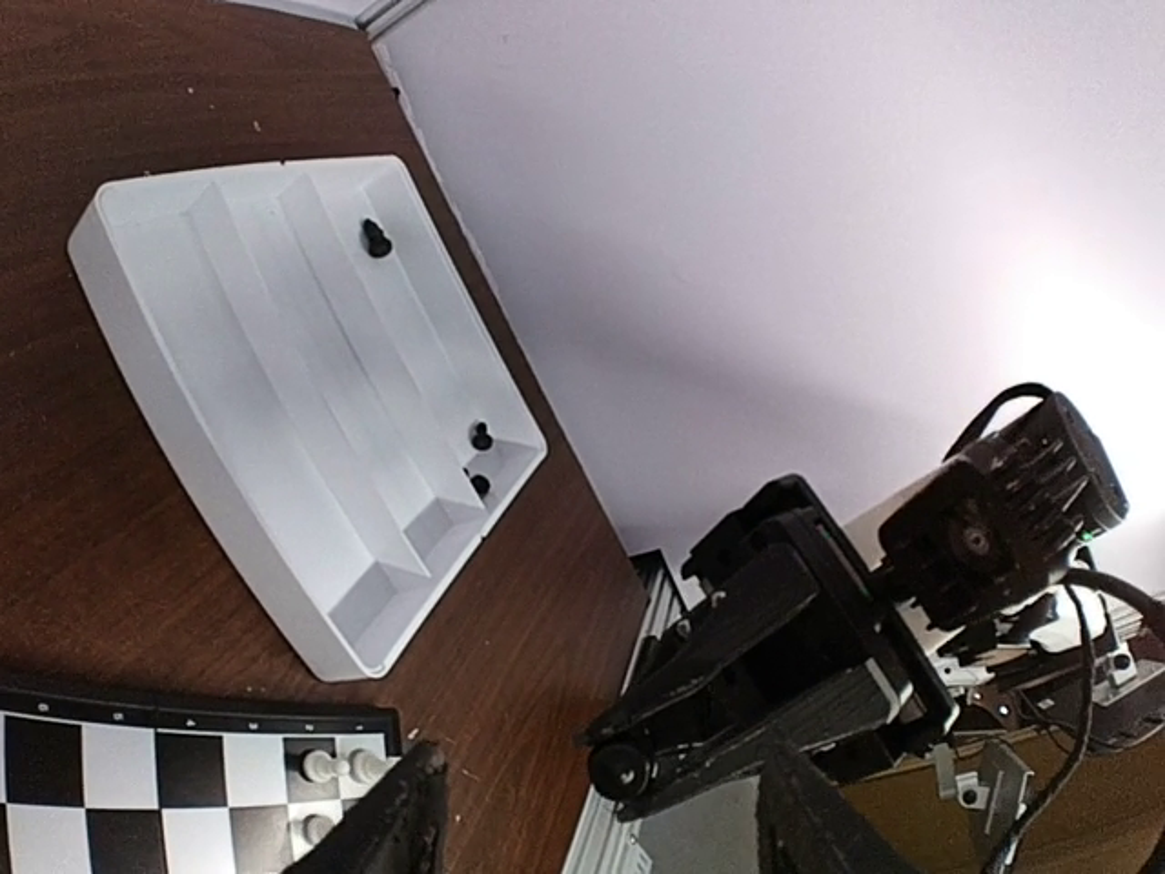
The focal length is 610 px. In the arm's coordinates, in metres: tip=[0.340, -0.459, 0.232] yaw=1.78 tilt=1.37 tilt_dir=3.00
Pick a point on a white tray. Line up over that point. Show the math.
White tray: at (314, 381)
Spot straight below the gripper: (149, 773)
Offset right in the picture ~ 0.010 m
Offset up in the picture ~ 0.238 m
Picture right, in the arm's axes = (cos(yaw), sin(yaw)) = (cos(1.78), sin(1.78)) = (-0.208, 0.978)
Picture up, in the arm's axes = (-sin(yaw), cos(yaw)) = (-0.978, -0.208)
Move = offset right * picture right + offset up * picture up = 0.010 * (-0.208, 0.978) + 0.238 * (-0.978, -0.208) = (-0.235, -0.040) m
Goal = tip + move = (0.340, -0.459) + (-0.235, -0.040) = (0.105, -0.499) m
Length of the move = sqrt((-0.235)**2 + (-0.040)**2) = 0.238 m
Lined up to begin with (within 0.02 m)? 0.238 >= 0.02, so no
